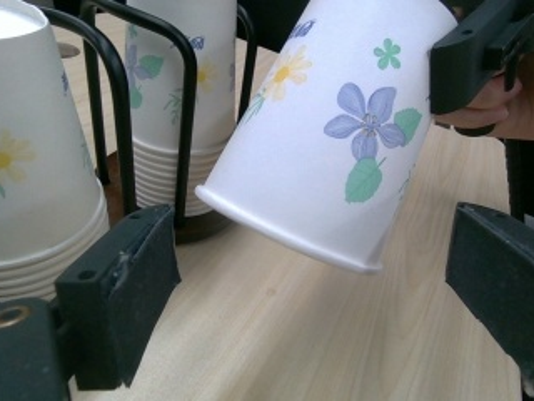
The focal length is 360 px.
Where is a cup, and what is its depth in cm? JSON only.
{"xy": [324, 142], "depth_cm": 9.9}
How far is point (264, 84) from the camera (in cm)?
11.5
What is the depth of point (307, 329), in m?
0.21
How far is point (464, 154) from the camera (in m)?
0.44
